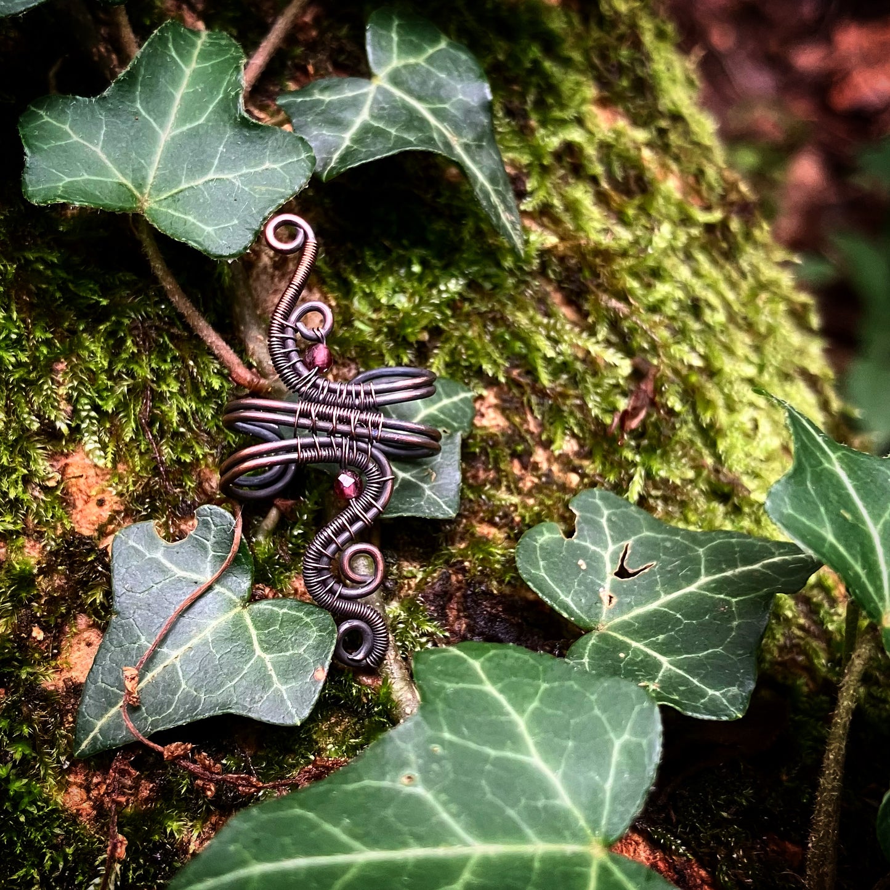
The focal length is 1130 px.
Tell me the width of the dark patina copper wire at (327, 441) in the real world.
2.4 cm
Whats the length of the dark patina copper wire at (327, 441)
4.9 cm
